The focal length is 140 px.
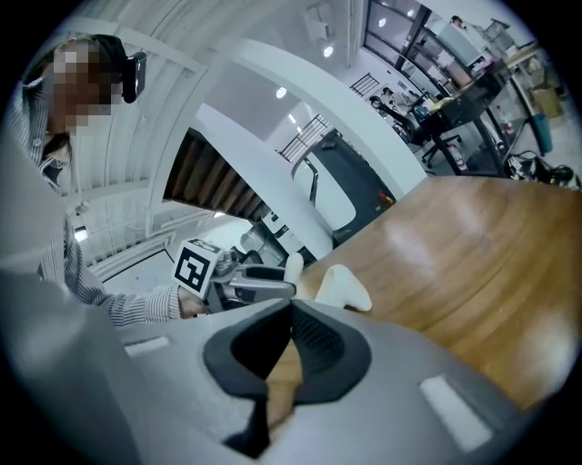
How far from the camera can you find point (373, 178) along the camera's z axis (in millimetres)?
1105

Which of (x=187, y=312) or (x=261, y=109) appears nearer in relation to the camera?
(x=187, y=312)

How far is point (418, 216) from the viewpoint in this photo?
263 mm

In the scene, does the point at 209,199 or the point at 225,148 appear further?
the point at 209,199

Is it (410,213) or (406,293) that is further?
(410,213)

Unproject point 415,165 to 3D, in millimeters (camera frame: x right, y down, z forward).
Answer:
(753, -405, 634)

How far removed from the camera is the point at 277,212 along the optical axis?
1.231 metres

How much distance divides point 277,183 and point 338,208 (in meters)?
0.813

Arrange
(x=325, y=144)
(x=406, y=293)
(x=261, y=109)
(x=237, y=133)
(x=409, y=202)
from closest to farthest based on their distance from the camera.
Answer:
(x=406, y=293)
(x=409, y=202)
(x=325, y=144)
(x=237, y=133)
(x=261, y=109)

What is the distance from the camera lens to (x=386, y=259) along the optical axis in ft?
0.849

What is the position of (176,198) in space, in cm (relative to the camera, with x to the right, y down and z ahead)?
(-203.1, -57.6, 195.1)

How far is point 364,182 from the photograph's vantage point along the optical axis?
3.720 ft

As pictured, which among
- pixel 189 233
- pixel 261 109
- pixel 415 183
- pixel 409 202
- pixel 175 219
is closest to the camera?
pixel 409 202

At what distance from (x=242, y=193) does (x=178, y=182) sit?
1.205m

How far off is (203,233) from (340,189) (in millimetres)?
3669

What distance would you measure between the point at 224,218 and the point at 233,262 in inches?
172.65

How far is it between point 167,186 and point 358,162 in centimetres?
272.4

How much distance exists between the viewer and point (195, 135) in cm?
138.5

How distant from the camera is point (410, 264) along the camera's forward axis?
0.195 metres

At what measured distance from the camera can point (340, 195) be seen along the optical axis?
1.238 meters

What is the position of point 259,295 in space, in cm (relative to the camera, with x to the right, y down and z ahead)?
(-4.8, 9.2, 18.3)

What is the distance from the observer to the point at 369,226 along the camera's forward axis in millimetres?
444

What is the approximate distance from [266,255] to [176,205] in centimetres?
201.6
